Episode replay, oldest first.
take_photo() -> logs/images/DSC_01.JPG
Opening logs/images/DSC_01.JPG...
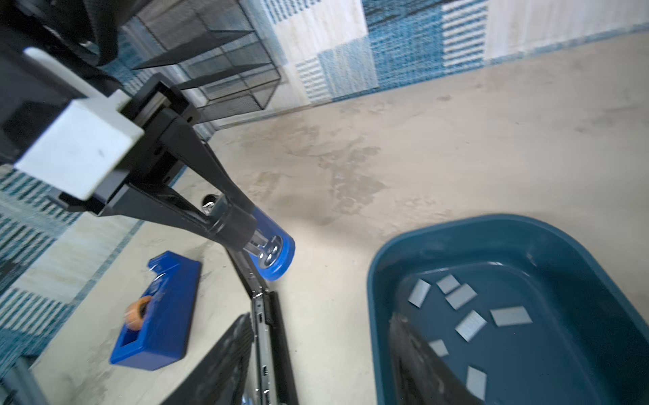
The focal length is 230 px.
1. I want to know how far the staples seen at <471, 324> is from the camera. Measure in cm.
21.4 cm
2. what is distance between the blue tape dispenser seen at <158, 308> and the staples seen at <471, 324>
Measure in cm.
38.8 cm
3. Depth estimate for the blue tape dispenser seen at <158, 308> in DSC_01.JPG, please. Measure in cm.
32.3 cm
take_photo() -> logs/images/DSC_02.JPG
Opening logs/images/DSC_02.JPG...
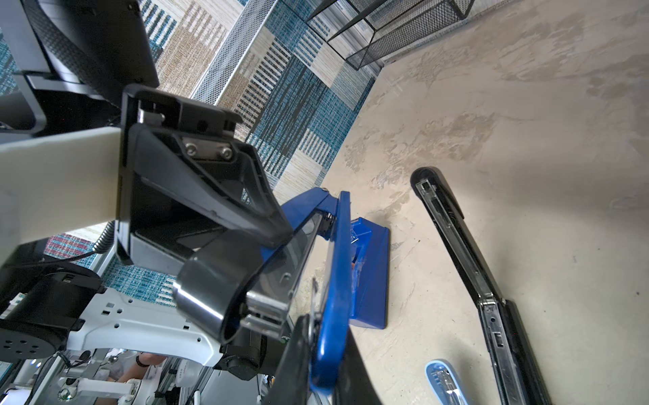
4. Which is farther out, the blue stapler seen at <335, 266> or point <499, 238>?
Point <499, 238>
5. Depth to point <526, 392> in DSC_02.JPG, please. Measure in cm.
18.6 cm
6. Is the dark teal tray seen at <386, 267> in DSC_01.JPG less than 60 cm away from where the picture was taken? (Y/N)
Y
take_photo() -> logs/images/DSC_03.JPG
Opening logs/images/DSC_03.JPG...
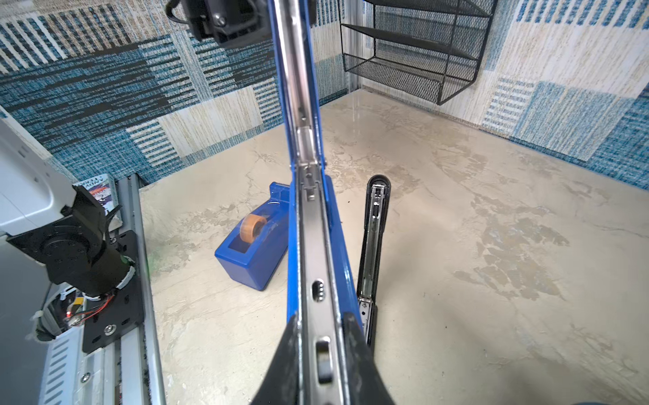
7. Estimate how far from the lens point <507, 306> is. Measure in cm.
27.7 cm
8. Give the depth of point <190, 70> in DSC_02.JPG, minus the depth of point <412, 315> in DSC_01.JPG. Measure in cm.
33.4 cm
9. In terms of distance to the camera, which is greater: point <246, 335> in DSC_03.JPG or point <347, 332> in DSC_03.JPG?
Point <246, 335> in DSC_03.JPG
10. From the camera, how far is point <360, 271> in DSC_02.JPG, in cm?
33.1 cm
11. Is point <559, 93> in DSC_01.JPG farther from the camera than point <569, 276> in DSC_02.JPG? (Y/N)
Y
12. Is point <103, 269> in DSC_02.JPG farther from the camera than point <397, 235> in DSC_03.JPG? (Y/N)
Y
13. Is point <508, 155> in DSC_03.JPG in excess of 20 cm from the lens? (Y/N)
Y
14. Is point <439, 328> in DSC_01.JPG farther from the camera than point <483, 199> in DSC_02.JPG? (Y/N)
N
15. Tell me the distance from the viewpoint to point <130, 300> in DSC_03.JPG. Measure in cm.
33.8 cm
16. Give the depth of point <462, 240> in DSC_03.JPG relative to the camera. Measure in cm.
34.4 cm
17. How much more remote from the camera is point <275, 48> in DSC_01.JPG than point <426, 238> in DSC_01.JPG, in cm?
35.2 cm
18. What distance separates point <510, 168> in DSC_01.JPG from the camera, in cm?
29.6 cm
